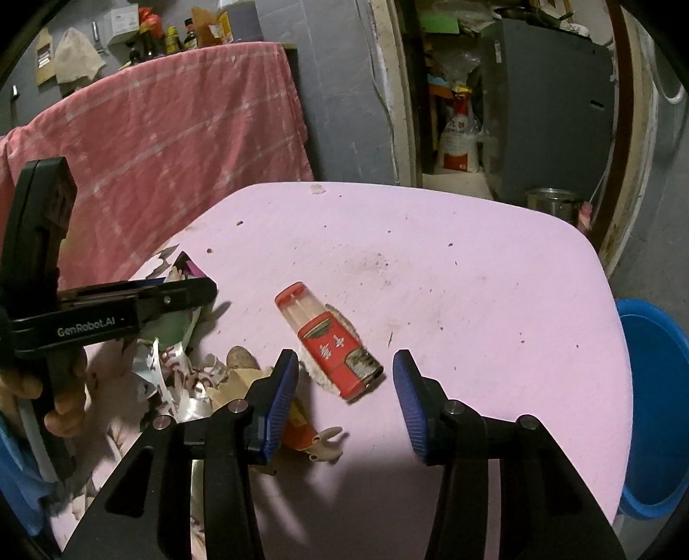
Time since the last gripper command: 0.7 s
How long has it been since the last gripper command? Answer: 0.7 s
How far away does the spot at pixel (474, 276) sit from the point where this was shot? Answer: 0.156 metres.
Could you estimate how far point (420, 337) is from the camera? Answer: 0.133 metres.
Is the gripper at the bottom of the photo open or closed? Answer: Open
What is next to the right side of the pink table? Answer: A blue plastic tub
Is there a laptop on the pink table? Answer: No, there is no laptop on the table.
